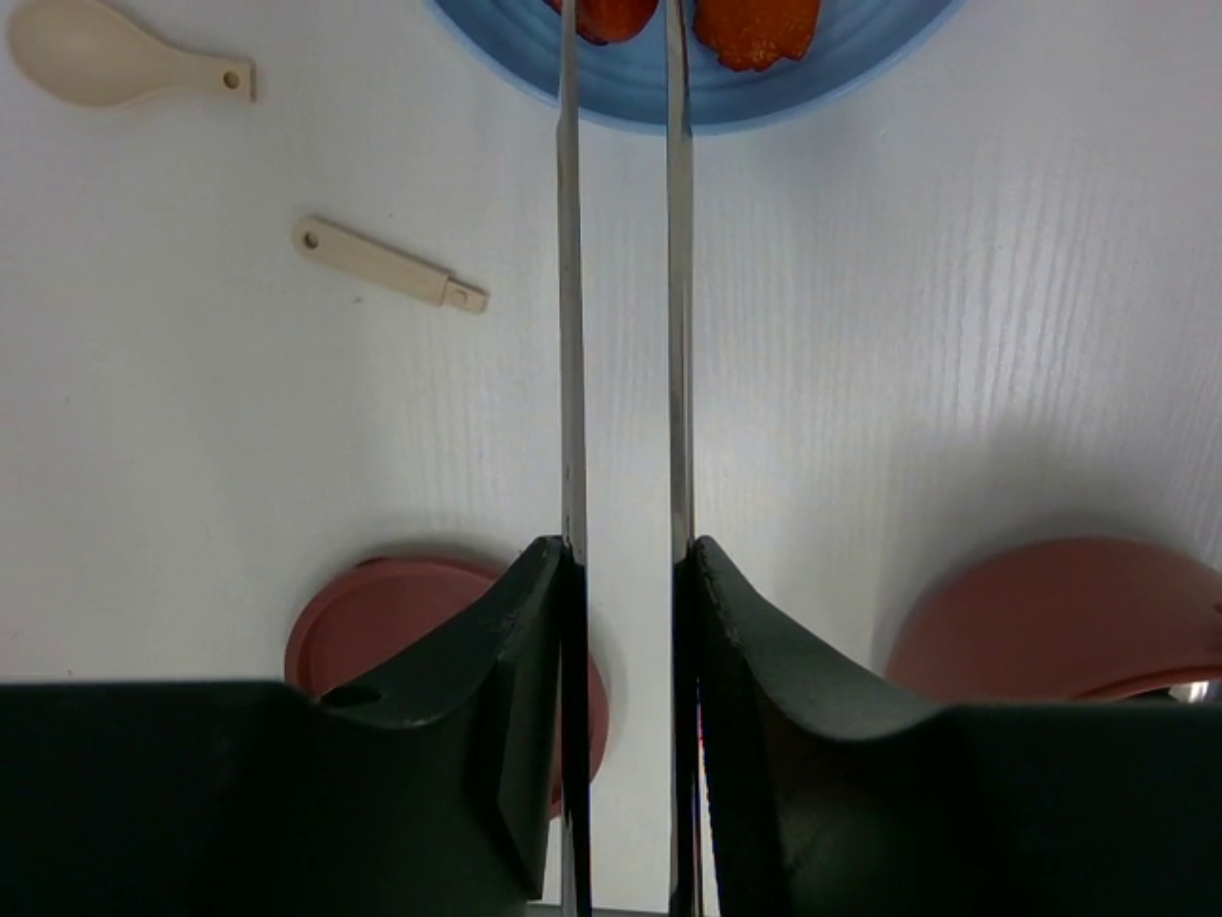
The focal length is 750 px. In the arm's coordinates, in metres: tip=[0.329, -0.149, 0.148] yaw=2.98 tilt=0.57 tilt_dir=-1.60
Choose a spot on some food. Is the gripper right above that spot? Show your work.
Food: pixel (753, 33)
Going straight down, the gripper lands at: (660, 401)
Gap right in the image ≈ 0.029 m
Gap up in the image ≈ 0.115 m
Image right, in the arm's axes = (cos(yaw), sin(yaw)) = (cos(2.98), sin(2.98)) = (-0.987, 0.161)
Image up, in the arm's axes = (-sin(yaw), cos(yaw)) = (-0.161, -0.987)
Move = gap right * image right + gap up * image up = 0.029 * (-0.987, 0.161) + 0.115 * (-0.161, -0.987) = (-0.047, -0.109) m
New position = tip + move = (0.329, -0.149) + (-0.047, -0.109) = (0.282, -0.258) m
Length of the move = sqrt((-0.047)^2 + (-0.109)^2) = 0.119 m
Lined up (within 0.02 m)? 0.119 >= 0.02, so no
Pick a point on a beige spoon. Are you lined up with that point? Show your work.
Beige spoon: pixel (79, 48)
Going straight down, the gripper lands at: (660, 401)
Gap right in the image ≈ -0.190 m
Gap up in the image ≈ 0.121 m
Image right, in the arm's axes = (cos(yaw), sin(yaw)) = (cos(2.98), sin(2.98)) = (-0.987, 0.161)
Image up, in the arm's axes = (-sin(yaw), cos(yaw)) = (-0.161, -0.987)
Move = gap right * image right + gap up * image up = -0.190 * (-0.987, 0.161) + 0.121 * (-0.161, -0.987) = (0.168, -0.150) m
New position = tip + move = (0.329, -0.149) + (0.168, -0.150) = (0.497, -0.299) m
Length of the move = sqrt(0.168^2 + (-0.150)^2) = 0.225 m
Lined up (within 0.02 m)? 0.225 >= 0.02, so no
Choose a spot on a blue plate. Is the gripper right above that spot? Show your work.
Blue plate: pixel (863, 37)
Going straight down, the gripper lands at: (660, 401)
Gap right in the image ≈ 0.060 m
Gap up in the image ≈ 0.114 m
Image right, in the arm's axes = (cos(yaw), sin(yaw)) = (cos(2.98), sin(2.98)) = (-0.987, 0.161)
Image up, in the arm's axes = (-sin(yaw), cos(yaw)) = (-0.161, -0.987)
Move = gap right * image right + gap up * image up = 0.060 * (-0.987, 0.161) + 0.114 * (-0.161, -0.987) = (-0.078, -0.103) m
New position = tip + move = (0.329, -0.149) + (-0.078, -0.103) = (0.251, -0.252) m
Length of the move = sqrt((-0.078)^2 + (-0.103)^2) = 0.129 m
Lined up (within 0.02 m)? 0.129 >= 0.02, so no
